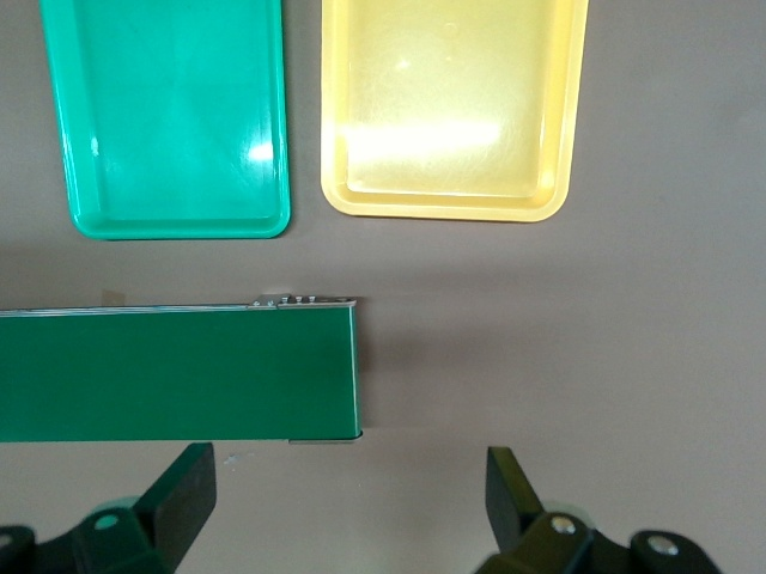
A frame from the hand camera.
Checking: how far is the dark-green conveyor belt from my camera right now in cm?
50.4
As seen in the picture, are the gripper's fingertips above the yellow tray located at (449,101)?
no
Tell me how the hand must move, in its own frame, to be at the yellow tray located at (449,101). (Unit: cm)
right by 8.3, then up by 22.4, then forward by 36.7
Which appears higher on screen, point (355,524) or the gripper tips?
the gripper tips
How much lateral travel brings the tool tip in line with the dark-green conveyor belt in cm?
left by 22.3
